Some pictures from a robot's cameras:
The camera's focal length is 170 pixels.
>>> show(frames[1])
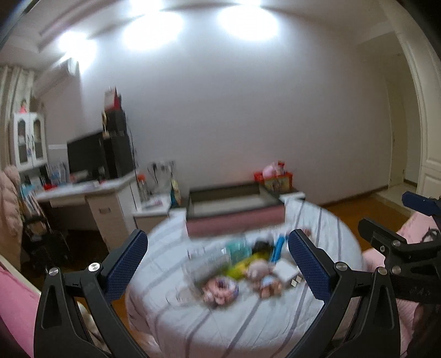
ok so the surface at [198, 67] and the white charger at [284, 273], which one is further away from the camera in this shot The surface at [198, 67].
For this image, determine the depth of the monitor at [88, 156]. 128.1 centimeters.
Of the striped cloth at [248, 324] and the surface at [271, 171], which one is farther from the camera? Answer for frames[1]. The surface at [271, 171].
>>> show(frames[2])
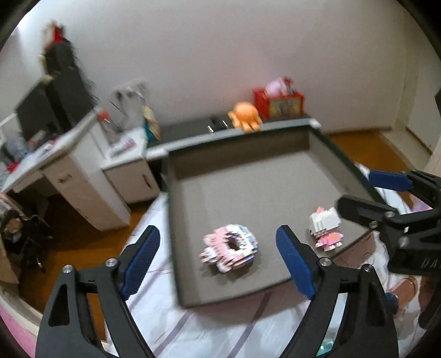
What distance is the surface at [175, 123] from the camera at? 115.5 centimeters.
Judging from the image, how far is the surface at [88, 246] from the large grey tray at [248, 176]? 134.1 centimeters.
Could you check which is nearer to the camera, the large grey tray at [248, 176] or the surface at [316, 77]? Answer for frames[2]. The large grey tray at [248, 176].
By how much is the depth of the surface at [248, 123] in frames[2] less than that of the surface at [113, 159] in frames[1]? 18.6 centimeters.
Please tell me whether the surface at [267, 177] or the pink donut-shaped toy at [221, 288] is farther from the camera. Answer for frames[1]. The surface at [267, 177].
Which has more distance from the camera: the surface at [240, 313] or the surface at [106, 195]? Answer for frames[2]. The surface at [106, 195].
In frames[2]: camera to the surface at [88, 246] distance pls 96.1 centimeters.
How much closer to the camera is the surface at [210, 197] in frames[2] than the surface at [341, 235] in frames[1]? 6.0 centimeters.
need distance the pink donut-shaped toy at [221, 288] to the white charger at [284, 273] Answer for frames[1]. 11.4 centimeters.
